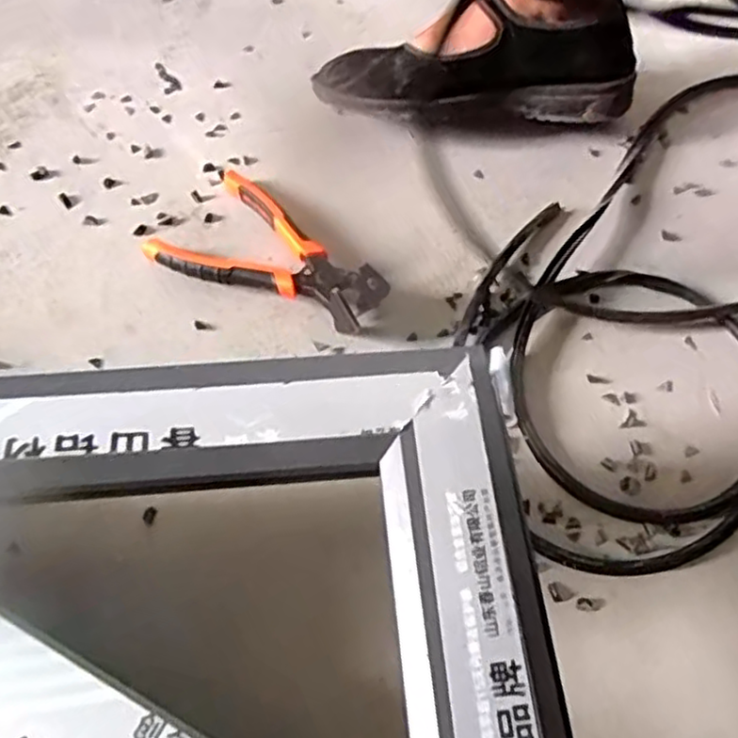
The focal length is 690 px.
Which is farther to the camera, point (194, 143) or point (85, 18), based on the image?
point (85, 18)

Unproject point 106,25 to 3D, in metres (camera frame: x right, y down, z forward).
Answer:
(-0.235, -0.308, 0.617)

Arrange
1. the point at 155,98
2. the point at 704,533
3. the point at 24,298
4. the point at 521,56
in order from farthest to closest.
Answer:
the point at 155,98, the point at 521,56, the point at 24,298, the point at 704,533

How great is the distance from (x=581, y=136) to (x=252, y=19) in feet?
1.049

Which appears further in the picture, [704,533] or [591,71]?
[591,71]

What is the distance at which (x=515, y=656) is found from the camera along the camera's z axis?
22.2 centimetres

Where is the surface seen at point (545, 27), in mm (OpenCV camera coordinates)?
(130, -252, 508)

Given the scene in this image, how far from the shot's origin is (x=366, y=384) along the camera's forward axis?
0.268 metres

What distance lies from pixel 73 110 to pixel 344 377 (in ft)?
1.437

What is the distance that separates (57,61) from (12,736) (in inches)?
21.13

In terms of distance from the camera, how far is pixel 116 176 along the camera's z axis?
534mm

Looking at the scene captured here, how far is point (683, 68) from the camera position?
2.012 ft

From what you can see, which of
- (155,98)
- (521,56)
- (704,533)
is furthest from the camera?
(155,98)

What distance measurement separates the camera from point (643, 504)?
41.7 cm

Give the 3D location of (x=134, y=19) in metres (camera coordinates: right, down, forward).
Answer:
(-0.214, -0.318, 0.626)

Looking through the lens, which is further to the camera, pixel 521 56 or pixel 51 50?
pixel 51 50

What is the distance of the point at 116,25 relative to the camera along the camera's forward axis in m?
0.618

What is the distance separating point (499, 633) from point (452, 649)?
0.053 ft

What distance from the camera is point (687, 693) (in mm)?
375

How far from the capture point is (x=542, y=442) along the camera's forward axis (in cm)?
43.4

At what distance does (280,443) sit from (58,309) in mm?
286

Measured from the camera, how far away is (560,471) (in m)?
0.427

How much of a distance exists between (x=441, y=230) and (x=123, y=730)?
1.249 feet
